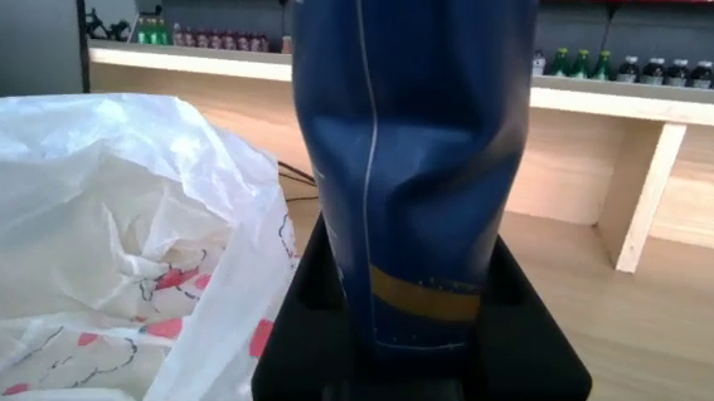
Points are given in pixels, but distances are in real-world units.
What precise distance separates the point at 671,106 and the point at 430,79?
1.345 feet

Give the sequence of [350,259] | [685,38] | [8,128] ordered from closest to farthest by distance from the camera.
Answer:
[350,259], [8,128], [685,38]

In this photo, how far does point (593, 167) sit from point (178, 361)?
48.0cm

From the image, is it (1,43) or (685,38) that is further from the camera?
(685,38)

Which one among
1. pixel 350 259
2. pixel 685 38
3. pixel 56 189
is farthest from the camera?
pixel 685 38

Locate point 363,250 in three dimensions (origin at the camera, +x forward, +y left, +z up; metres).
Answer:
(0.062, -0.001, -0.008)

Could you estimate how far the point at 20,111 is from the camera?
293mm

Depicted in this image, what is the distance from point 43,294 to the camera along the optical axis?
13.44 inches

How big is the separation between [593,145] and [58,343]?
1.805ft

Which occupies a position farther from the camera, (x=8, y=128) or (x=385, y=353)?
(x=8, y=128)

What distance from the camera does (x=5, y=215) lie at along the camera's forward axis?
1.090 feet

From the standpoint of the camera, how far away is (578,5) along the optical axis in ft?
5.286

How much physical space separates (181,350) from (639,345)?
0.343 meters

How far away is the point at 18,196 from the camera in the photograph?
32.8 cm

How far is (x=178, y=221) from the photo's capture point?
1.340 ft

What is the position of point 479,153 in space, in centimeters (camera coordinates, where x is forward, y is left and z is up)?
(5.3, -1.6, 0.6)

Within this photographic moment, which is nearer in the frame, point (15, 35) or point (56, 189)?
point (56, 189)

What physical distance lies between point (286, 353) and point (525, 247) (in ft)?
1.458

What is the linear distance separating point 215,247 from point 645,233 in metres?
0.433

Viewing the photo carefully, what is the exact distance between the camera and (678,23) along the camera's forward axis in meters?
1.524

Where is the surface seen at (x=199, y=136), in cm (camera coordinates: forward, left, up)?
(35.0, 13.3, 5.4)

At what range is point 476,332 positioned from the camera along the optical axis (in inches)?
2.90

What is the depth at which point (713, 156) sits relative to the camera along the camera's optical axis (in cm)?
42.0
